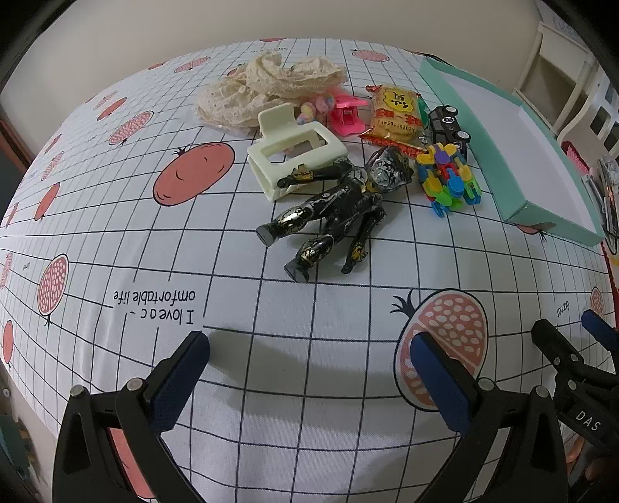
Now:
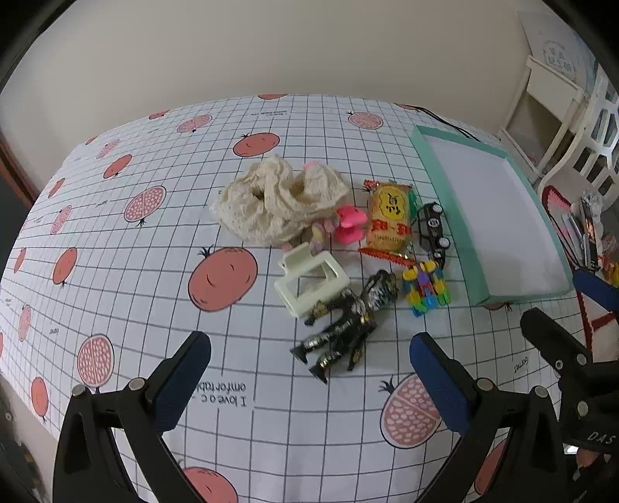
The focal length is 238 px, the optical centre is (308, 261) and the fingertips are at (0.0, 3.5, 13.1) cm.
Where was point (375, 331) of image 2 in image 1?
[384, 225]
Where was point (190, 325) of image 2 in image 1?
[146, 224]
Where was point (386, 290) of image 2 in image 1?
[395, 161]
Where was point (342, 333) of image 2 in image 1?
[335, 202]
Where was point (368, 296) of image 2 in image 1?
[372, 169]
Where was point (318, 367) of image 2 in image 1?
[299, 261]
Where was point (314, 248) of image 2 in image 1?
[301, 121]
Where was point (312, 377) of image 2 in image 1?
[290, 280]
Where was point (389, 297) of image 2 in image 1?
[400, 174]
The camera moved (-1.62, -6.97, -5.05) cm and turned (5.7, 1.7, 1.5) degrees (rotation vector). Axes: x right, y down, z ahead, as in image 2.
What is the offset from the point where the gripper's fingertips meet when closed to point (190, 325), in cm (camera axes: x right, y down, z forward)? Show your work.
Match in image 1: (146, 224)
Lens distortion: too large to triangulate
Depth by eye ≈ 19.5 cm
Right of the camera ≈ -10.9 cm
Down from the camera ≈ 6.0 cm
Offset = (right, down, depth) − fingertips = (-10.9, 6.0, 19.5) − (0.0, 3.5, 13.1) = (-10.9, 2.5, 6.4) cm
Would the fingertips close on that exact spot? no
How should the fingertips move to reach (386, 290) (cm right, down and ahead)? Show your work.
Match in image 1: (395, 161)
Lens distortion: too large to triangulate
Depth by eye ≈ 19.4 cm
Right of the camera ≈ 6.7 cm
Down from the camera ≈ 2.5 cm
Offset = (right, down, depth) − fingertips = (6.7, 2.5, 19.4) − (0.0, 3.5, 13.1) = (6.7, -1.0, 6.3) cm
Would the fingertips close on that exact spot? no
